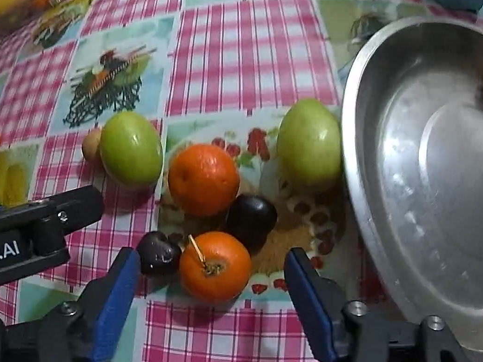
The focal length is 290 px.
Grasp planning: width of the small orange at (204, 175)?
1.5 inches

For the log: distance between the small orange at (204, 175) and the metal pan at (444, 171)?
6.0 inches

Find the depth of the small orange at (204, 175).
5.6 inches

